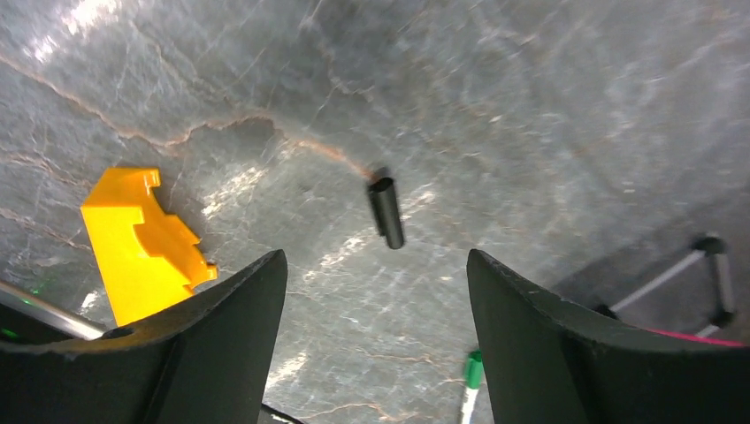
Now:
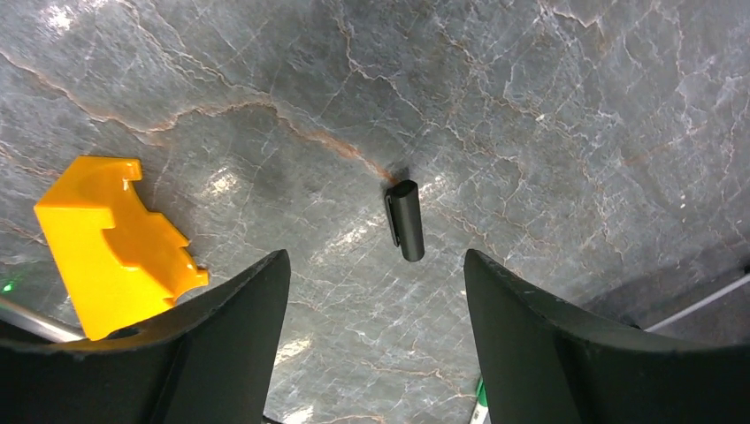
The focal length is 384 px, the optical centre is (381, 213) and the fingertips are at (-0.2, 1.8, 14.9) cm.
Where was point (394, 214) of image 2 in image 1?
[377, 208]
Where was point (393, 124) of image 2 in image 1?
[370, 130]
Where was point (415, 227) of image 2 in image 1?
[395, 219]
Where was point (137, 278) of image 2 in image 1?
[163, 267]
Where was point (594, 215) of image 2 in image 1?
[552, 202]
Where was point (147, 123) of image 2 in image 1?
[165, 137]
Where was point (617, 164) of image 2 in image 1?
[567, 156]
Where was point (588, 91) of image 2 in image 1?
[533, 95]
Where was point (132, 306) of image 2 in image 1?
[158, 292]
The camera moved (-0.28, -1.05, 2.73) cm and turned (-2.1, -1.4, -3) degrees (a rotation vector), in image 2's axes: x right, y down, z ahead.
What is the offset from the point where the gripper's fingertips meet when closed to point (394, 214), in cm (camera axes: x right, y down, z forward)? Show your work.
Same point in image 1: (377, 208)
Lens distortion: small
Corrected for the turn = (377, 208) rotated by (2.1, 1.4, 3) degrees = (387, 194)
Shift in y = 194 - 214 = -20 px
Pixels from centre = 194 - 213 = -19 px
Depth = (focal length · move down - pixels from centre · move ahead) / shift = (384 · (-1.05) - (-19) · 2.73) / (-20) = (-403.2 - (-51.87)) / (-20) = -351.33 / (-20) = 17.6 cm
Right of the camera = (x - centre x) · depth / focal length = (394 - 381) · 17.6 / 384 = 0.6 cm
Down from the camera = (y - centre y) · depth / focal length = (214 - 213) · 17.6 / 384 = 0.0 cm
Offset = (right, down, depth) - fingertips = (0.6, 0.0, 17.6) - (-0.2, 1.8, 14.9) = (0.8, -1.8, 2.7) cm
Would closing now pinch that exact spot? no
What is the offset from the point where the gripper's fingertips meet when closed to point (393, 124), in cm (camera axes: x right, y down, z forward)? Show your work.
Same point in image 1: (370, 130)
Lens distortion: small, but the point shifts too little to triangulate reliably
Depth ≈ 15.0 cm
Right of the camera = (x - centre x) · depth / focal length = (393 - 381) · 15.0 / 384 = 0.5 cm
Down from the camera = (y - centre y) · depth / focal length = (124 - 213) · 15.0 / 384 = -3.5 cm
Offset = (right, down, depth) - fingertips = (0.5, -3.5, 15.0) - (-0.2, 1.8, 14.9) = (0.7, -5.3, 0.1) cm
Would closing now pinch that exact spot? no
